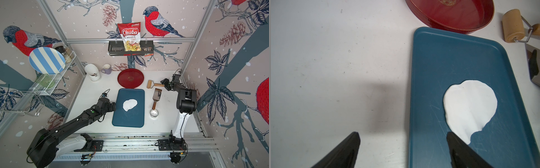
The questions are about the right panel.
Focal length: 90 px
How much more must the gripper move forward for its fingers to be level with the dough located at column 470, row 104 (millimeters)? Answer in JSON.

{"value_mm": 96}

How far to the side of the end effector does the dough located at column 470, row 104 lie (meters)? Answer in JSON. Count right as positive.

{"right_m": 0.141}

